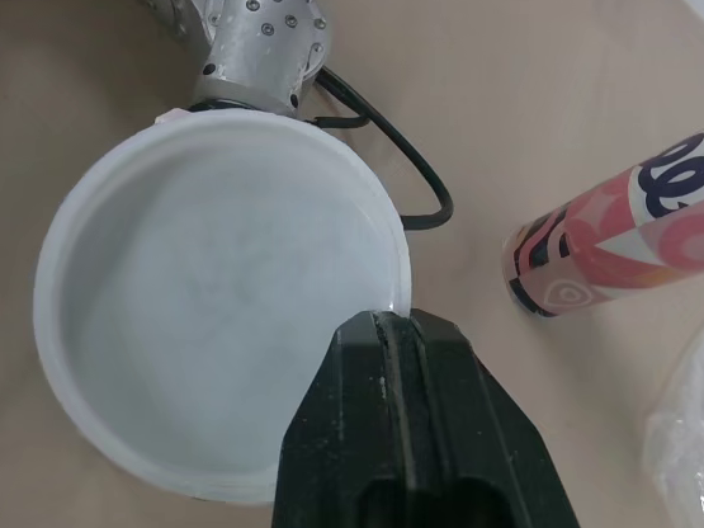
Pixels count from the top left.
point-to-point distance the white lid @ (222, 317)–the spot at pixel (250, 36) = 15.1 cm.
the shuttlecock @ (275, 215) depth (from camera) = No shuttlecock visible.
